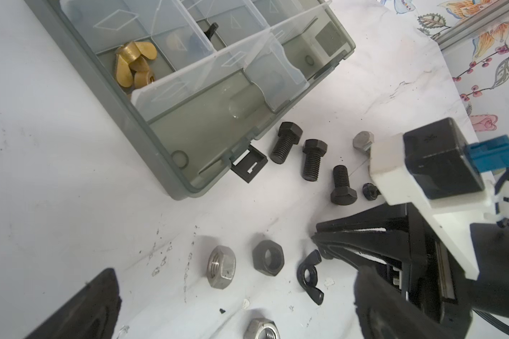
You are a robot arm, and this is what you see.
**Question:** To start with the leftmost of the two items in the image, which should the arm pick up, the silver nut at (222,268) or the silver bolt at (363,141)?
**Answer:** the silver nut

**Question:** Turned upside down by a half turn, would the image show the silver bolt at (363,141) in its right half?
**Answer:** no

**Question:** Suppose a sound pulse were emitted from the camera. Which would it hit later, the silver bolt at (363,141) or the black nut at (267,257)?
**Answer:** the silver bolt

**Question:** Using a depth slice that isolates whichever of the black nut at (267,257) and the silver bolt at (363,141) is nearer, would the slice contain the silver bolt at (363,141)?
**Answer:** no

